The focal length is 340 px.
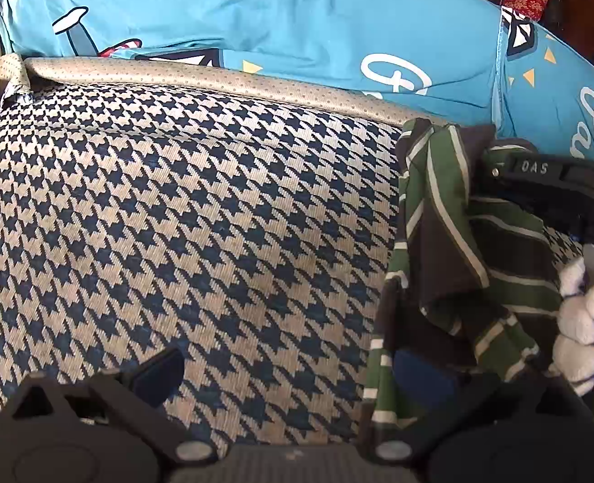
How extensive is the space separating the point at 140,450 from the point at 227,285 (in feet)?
0.506

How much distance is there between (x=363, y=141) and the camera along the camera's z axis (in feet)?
1.004

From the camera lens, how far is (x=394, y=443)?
0.193 feet

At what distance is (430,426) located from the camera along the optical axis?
63 mm

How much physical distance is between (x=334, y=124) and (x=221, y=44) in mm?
157

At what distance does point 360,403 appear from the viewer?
0.174 meters

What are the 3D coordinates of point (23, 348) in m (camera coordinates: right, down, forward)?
(-0.170, 0.062, 0.151)

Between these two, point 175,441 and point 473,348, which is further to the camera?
point 473,348

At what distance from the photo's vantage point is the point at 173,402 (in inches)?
6.18

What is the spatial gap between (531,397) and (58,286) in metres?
0.249

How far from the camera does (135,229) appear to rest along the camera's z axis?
0.218 m

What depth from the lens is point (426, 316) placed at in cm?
20.6

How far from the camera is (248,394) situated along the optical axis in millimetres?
168

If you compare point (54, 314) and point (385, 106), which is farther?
point (385, 106)

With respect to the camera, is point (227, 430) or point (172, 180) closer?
point (227, 430)

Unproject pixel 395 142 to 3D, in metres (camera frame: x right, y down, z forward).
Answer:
(0.096, -0.098, 0.313)

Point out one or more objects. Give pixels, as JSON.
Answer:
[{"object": "striped shirt", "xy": [446, 240]}]

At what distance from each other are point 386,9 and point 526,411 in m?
0.374
